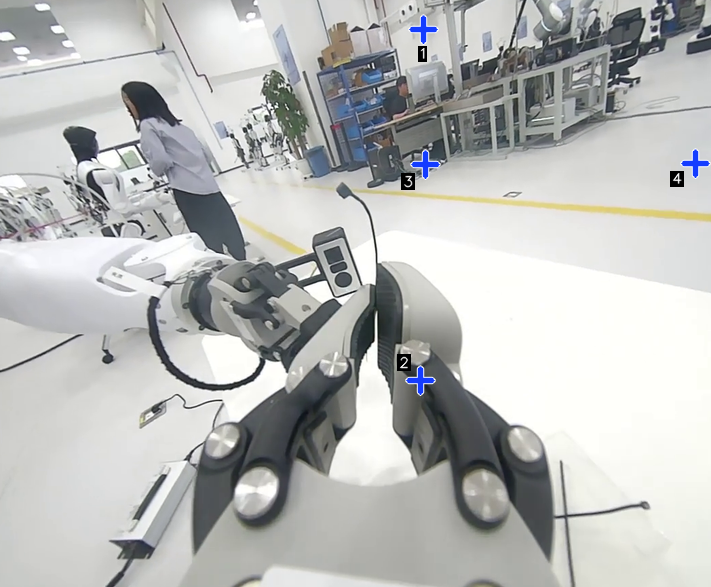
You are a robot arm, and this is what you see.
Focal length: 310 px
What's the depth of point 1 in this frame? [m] 4.6m
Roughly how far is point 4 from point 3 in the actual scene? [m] 2.7m
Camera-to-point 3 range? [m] 4.0m
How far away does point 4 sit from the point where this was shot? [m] 2.0m
